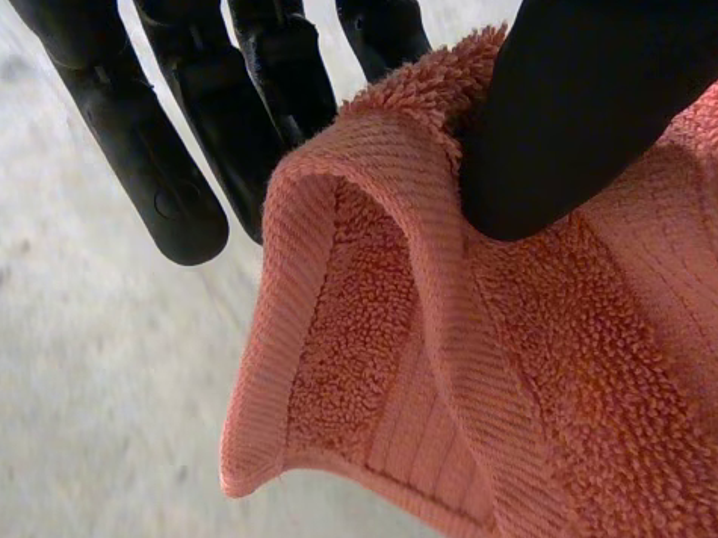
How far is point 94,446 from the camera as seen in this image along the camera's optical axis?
547 millimetres

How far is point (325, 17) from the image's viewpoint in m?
0.870

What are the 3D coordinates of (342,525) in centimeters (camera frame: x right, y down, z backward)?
(-1.5, 23.3, -54.4)

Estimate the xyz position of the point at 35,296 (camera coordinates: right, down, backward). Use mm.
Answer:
(-336, 29, -608)

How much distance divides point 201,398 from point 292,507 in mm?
135

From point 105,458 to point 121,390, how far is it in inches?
2.53

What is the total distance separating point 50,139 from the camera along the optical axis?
706 mm

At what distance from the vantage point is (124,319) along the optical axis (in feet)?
1.998

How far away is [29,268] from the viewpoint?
0.623 m

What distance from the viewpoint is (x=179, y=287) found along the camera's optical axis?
63.4cm

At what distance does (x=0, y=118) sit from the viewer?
0.711m

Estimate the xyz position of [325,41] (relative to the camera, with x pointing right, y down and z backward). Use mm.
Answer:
(-48, -330, -848)

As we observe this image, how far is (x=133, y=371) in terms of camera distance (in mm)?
585

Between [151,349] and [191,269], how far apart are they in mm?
98

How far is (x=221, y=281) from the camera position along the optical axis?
0.644 metres

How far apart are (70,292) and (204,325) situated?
146mm

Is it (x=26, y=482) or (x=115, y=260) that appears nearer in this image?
(x=26, y=482)

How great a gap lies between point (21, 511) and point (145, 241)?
0.287 meters

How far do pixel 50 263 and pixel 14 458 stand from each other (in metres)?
0.203

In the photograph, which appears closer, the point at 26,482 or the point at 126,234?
the point at 26,482
